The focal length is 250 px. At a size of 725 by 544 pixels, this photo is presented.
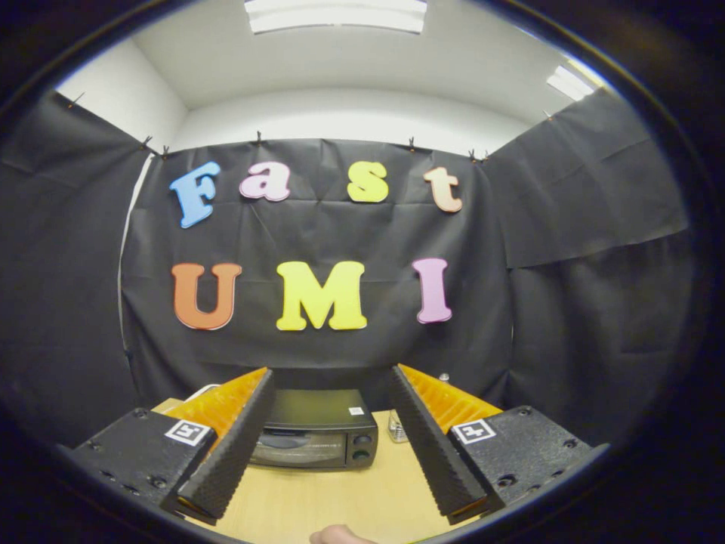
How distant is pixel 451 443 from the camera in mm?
65

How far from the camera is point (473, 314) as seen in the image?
1.051m

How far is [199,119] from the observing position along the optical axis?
116.8 centimetres

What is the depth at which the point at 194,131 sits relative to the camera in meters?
1.132

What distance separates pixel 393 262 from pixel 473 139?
1.332m

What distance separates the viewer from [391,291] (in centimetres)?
100.8

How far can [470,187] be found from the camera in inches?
49.26

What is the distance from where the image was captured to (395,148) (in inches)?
50.46

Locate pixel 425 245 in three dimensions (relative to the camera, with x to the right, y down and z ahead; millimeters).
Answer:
(289, -141, 1102)

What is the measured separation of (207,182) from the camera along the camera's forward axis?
100.4cm

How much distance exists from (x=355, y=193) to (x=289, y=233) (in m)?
0.387

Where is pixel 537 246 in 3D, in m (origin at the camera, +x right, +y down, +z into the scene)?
(0.843, -0.147, 0.964)

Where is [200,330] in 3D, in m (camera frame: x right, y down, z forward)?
(-0.646, 0.268, 0.815)

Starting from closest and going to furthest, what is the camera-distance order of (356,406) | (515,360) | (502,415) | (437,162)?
(502,415)
(356,406)
(515,360)
(437,162)

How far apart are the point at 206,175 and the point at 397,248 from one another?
107.5 cm

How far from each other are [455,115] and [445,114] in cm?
9.1

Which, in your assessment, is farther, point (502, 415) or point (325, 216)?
point (325, 216)

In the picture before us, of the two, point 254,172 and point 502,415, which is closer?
point 502,415

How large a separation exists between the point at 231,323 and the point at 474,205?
134.5 cm

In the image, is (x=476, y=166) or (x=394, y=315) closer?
(x=394, y=315)

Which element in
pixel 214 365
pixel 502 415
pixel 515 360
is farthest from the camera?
pixel 515 360

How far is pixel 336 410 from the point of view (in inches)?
18.15

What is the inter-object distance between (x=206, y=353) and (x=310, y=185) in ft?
3.220
